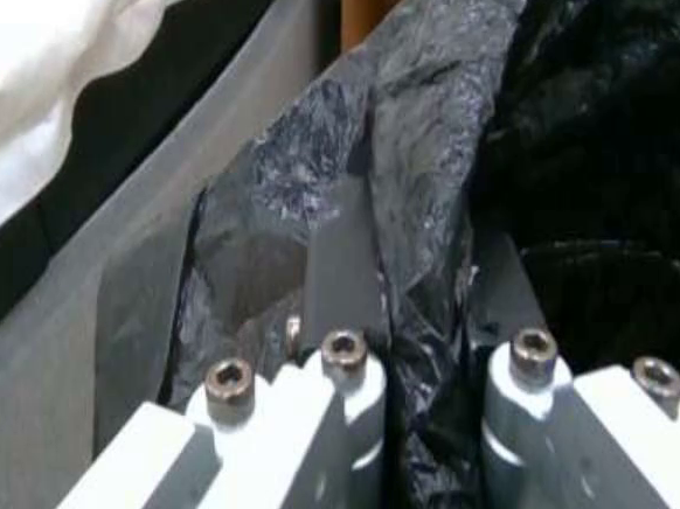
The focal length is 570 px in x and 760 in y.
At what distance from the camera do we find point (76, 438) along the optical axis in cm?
57.8

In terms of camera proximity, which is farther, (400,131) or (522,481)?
(400,131)

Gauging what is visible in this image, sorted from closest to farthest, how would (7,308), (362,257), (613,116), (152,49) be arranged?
(362,257) < (613,116) < (7,308) < (152,49)

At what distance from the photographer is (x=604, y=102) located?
0.527 feet

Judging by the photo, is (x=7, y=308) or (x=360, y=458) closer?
(x=360, y=458)

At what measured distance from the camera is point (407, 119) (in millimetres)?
113

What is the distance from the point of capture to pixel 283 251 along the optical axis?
0.137 meters

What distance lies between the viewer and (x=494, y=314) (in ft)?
0.327

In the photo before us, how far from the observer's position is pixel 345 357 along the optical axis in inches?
3.53

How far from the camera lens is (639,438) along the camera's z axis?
7.1 cm

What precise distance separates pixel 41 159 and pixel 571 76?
36.9 centimetres

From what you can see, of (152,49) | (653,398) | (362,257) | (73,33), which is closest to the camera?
(653,398)

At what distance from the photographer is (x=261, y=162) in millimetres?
146

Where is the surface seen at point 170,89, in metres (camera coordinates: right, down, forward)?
(-0.206, -0.152, 0.687)

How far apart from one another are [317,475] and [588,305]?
143 mm

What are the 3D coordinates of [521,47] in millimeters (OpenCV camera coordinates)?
(43, -37, 133)

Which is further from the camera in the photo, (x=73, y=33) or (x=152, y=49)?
(x=152, y=49)

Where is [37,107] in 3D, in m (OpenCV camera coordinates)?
(-0.205, -0.075, 0.385)

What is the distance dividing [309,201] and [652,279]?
0.123 m

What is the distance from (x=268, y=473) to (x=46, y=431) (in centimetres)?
54.8

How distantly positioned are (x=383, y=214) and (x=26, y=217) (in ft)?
1.591

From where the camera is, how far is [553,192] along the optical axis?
0.575ft
